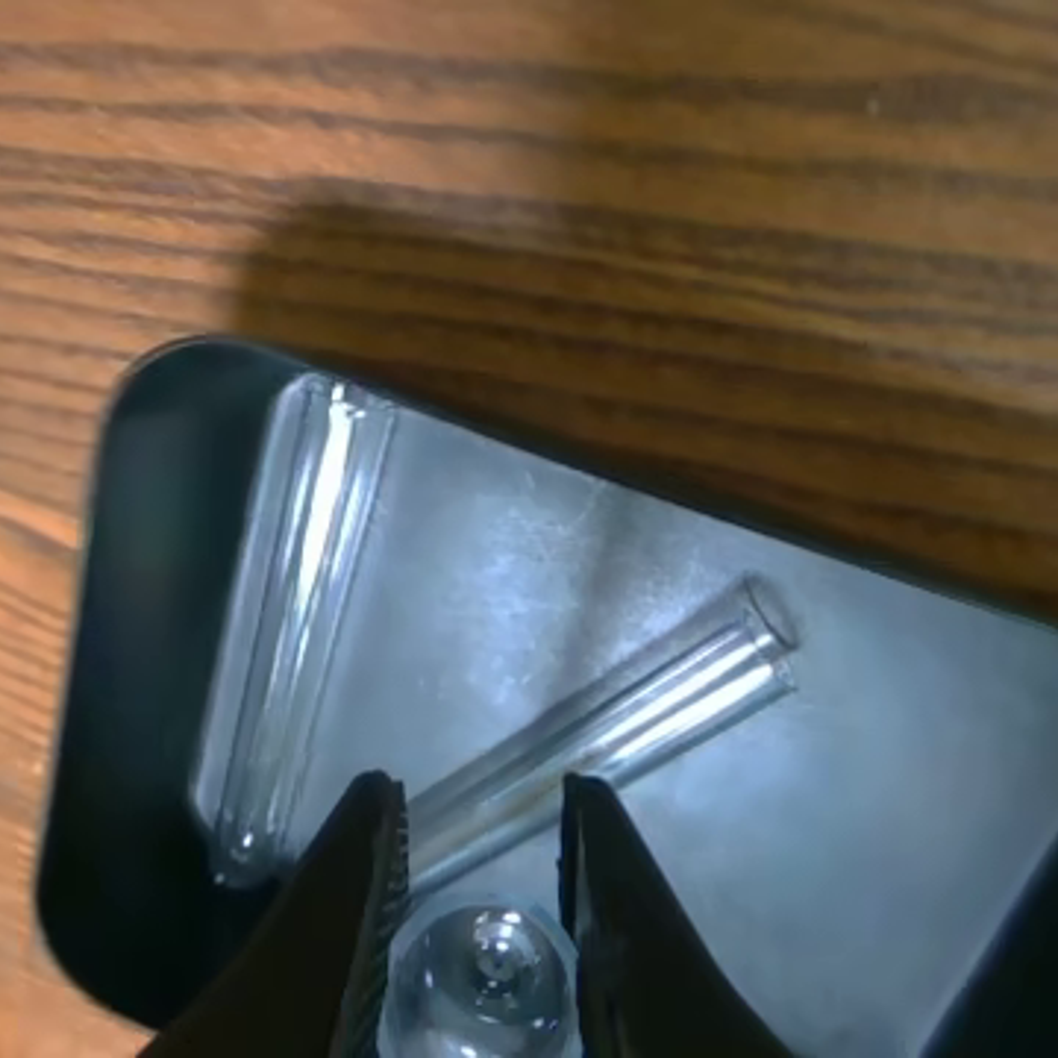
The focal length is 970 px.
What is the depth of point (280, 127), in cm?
17.2
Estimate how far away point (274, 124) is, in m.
0.172
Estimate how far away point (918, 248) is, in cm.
15.4
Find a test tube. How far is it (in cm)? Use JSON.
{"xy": [712, 665], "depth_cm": 18.1}
